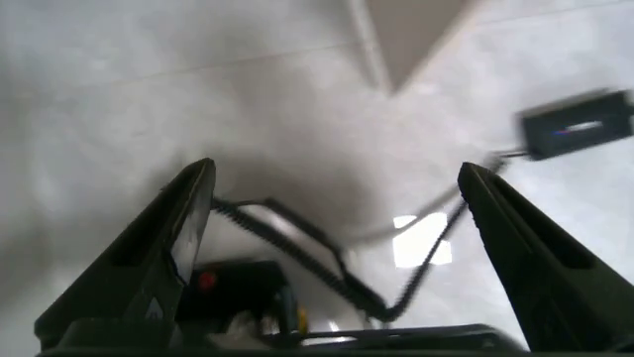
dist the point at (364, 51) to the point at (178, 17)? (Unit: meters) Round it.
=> Straight-line distance, the point at (364, 51) to the point at (178, 17): 0.43 m.
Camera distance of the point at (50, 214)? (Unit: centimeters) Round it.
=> Seen from the camera, the point at (50, 214) lies at a depth of 83 cm.
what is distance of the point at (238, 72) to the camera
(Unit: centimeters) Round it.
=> Along the camera's viewing axis, the point at (238, 72) is 74 cm out.
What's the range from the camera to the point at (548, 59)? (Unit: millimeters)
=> The z-distance from the camera to the point at (548, 59) is 689 mm.
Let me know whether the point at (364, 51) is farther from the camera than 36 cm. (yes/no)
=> yes
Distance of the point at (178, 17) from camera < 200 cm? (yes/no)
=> yes
